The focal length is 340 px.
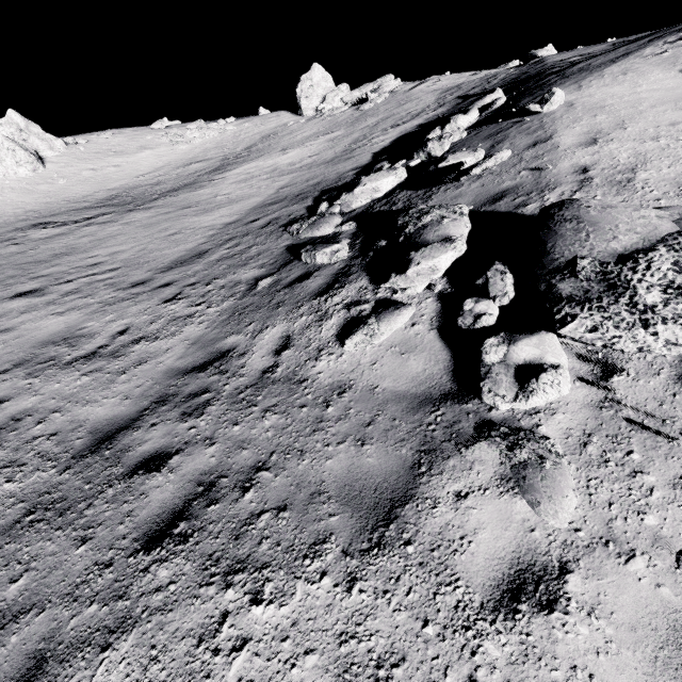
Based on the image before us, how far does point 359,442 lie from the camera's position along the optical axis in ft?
12.3

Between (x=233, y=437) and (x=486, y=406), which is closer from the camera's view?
(x=486, y=406)

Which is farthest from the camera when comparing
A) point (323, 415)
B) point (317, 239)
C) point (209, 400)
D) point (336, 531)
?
point (317, 239)

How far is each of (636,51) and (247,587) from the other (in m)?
15.7

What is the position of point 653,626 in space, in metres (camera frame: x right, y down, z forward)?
(2.03, 1.85, 2.22)

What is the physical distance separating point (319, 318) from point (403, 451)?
276 centimetres

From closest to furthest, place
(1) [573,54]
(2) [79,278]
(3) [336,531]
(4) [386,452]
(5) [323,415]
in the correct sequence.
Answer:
(3) [336,531] → (4) [386,452] → (5) [323,415] → (2) [79,278] → (1) [573,54]

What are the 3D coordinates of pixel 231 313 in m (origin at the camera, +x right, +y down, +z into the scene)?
(-2.20, -0.55, 6.88)

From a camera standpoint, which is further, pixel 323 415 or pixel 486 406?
pixel 323 415

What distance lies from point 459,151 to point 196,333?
8.08 meters

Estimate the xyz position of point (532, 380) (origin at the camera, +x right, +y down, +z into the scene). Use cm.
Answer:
(194, 40, 345)

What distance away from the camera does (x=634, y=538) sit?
2.57 m

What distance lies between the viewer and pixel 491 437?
338 cm

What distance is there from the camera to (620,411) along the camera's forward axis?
130 inches

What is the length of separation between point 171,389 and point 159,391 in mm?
211

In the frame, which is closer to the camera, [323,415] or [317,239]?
[323,415]

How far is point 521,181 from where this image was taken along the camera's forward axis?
647 centimetres

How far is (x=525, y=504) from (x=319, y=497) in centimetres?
184

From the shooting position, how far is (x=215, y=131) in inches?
1190

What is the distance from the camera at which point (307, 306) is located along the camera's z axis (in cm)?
589

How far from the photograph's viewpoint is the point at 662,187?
5238mm

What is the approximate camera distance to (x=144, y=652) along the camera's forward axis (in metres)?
2.62

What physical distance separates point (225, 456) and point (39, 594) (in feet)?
6.42
